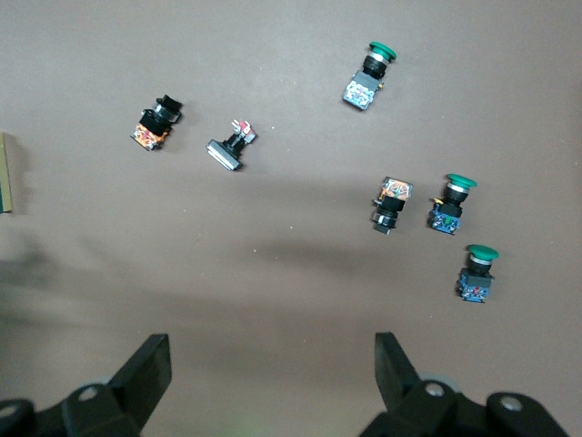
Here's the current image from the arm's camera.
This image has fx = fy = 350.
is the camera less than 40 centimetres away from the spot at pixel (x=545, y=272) No.
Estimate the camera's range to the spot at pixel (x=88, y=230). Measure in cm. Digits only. 55.3
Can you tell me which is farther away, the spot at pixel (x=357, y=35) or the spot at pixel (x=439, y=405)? spot at pixel (x=357, y=35)
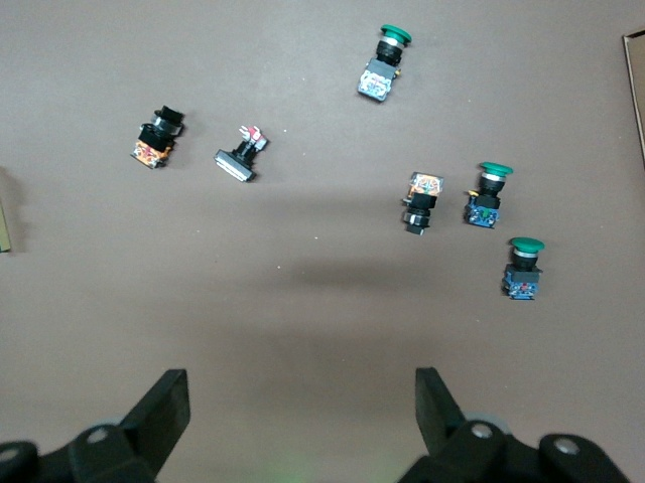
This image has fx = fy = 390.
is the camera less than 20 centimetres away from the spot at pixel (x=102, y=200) No.
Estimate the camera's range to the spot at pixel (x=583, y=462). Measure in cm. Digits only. 9.1
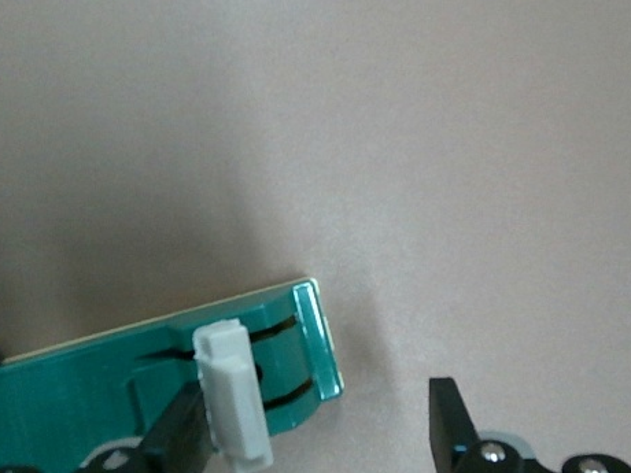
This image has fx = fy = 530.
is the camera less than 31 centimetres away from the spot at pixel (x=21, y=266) Yes.
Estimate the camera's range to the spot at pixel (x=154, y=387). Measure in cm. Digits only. 17.8
